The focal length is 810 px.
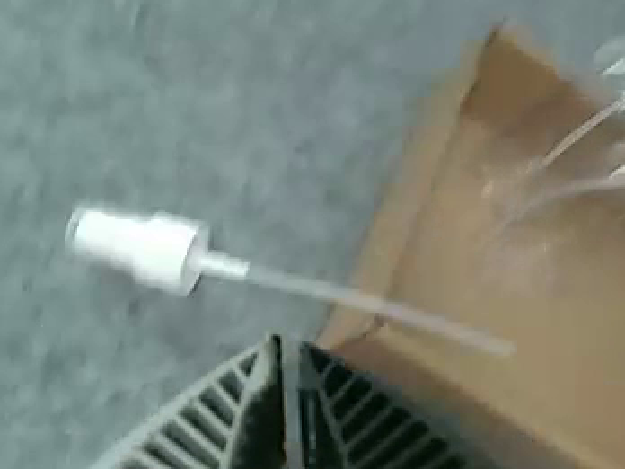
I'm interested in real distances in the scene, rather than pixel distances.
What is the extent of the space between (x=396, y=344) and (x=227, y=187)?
0.10m

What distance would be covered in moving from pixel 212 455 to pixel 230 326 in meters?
0.19

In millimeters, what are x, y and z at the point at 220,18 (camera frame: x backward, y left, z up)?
(-358, 39, 93)

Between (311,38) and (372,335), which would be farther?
(311,38)

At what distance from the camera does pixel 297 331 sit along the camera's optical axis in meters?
0.30

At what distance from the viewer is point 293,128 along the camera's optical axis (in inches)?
13.58

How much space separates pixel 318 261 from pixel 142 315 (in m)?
0.07

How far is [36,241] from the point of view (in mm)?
279

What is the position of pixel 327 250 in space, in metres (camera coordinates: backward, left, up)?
(-0.322, -0.006, -0.006)

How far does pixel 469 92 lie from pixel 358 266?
9.5cm

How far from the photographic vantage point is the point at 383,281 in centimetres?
29.7

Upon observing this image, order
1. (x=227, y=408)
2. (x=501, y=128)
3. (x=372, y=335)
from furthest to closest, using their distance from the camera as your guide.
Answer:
(x=501, y=128), (x=372, y=335), (x=227, y=408)

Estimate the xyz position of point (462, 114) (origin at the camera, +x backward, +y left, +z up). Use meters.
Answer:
(-0.368, -0.068, 0.055)

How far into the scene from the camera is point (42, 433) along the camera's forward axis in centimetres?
25.2

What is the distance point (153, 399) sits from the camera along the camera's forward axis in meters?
0.27

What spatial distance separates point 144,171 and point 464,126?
148mm

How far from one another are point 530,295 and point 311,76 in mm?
137

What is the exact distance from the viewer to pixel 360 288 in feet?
1.02

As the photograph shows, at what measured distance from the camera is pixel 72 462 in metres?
0.25

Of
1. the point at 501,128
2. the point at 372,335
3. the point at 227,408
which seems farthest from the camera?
the point at 501,128

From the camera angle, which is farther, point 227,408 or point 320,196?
point 320,196

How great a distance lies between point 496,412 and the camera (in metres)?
0.26
